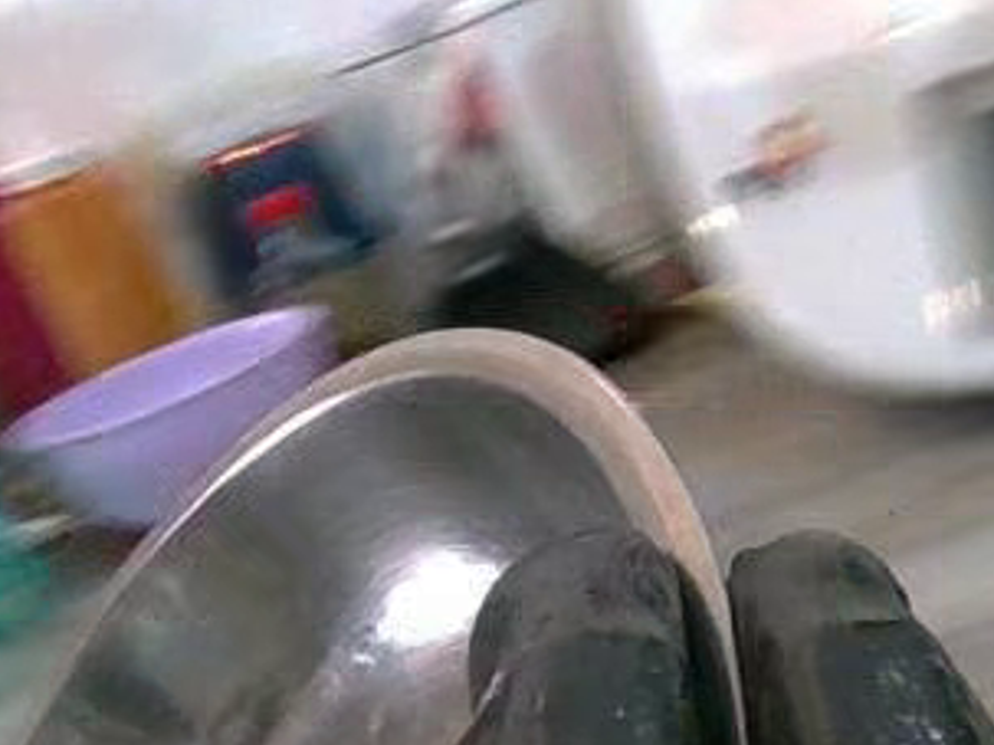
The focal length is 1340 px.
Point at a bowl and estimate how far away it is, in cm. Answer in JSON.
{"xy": [126, 438], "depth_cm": 50.4}
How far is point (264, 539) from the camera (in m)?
0.182
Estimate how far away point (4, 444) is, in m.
0.541
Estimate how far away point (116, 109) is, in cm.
67.6
